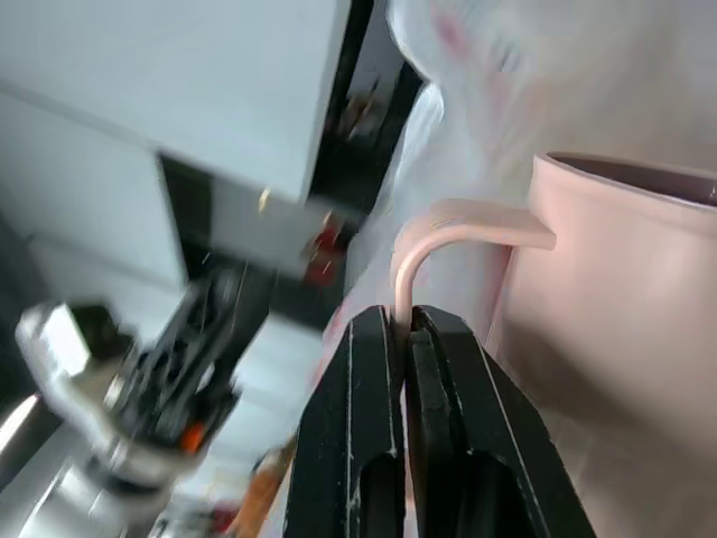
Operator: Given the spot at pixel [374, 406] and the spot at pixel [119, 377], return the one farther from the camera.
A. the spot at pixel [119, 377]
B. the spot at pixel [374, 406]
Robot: A
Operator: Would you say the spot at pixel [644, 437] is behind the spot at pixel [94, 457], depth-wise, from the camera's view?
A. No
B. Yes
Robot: A
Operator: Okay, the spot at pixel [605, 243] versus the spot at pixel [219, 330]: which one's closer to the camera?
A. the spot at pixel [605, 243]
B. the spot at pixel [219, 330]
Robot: A
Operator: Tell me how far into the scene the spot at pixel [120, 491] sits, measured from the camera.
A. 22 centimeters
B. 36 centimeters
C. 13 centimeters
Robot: A
